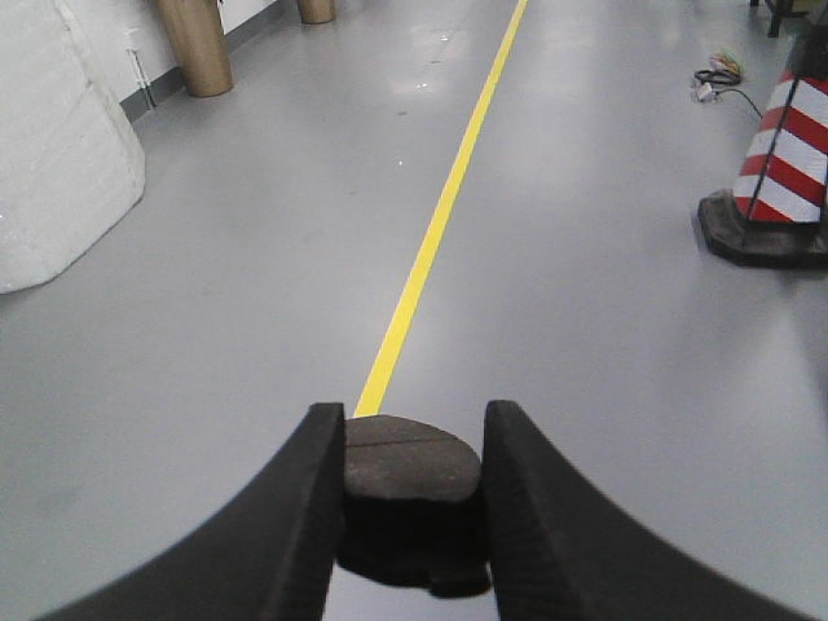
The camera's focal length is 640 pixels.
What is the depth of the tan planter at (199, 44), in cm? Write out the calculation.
Physical size ≈ 25.5 cm
Endpoints: (174, 51), (224, 38)
Size in the image = √((224 − 174)² + (51 − 38)²) = 52 px
Depth = focal length × physical size / size in the image = 640 × 25.5 / 52 = 313.8 cm
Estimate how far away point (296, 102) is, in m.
3.17
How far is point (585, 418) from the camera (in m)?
1.43
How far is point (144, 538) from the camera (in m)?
1.27
